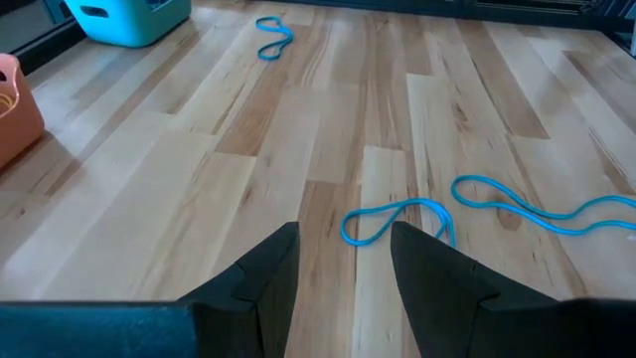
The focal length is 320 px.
> State the up/down offset of the teal basket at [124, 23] from the gripper's pointing line in the tool frame.
10.1 cm up.
> How far in front of the end effector tip, along its axis, is the orange tub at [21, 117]?
About 15.0 cm.
> Say whether the teal basket is left of the gripper.
Yes.
> State the lateral offset of the orange tub with respect to the gripper tips.
24.1 cm to the left.
> I'd like to know the vertical offset, gripper frame, from my fingers' line to the orange tub.
1.8 cm up.
